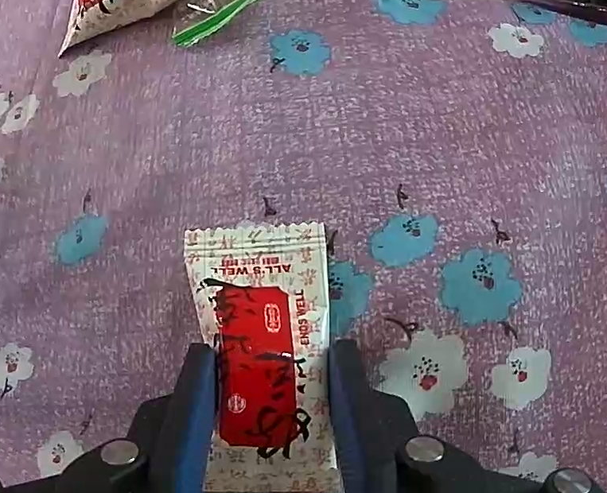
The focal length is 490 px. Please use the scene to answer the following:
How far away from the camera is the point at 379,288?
12.9 centimetres

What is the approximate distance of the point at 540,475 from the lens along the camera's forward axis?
10.6 centimetres

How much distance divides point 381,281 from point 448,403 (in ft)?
0.12

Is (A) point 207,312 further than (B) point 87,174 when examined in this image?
No

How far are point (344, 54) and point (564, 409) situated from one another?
13.0 cm

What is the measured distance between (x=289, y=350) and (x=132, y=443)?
0.05 metres

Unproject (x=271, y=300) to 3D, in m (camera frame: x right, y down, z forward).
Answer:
(-0.008, 0.014, 0.126)

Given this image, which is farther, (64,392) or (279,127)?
(279,127)

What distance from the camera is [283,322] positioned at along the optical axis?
123 mm

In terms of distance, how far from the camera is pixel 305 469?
11.2 centimetres

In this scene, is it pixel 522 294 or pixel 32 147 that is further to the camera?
pixel 32 147

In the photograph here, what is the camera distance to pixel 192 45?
0.551 ft

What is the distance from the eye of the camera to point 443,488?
6.9 centimetres

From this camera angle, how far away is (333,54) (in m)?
0.16

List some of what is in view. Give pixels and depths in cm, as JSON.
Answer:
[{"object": "red label", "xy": [266, 352], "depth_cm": 11.9}]

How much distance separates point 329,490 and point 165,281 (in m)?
0.07

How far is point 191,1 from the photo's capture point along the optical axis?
0.529 feet

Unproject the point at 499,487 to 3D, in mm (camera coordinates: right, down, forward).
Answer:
(35, 42, 74)
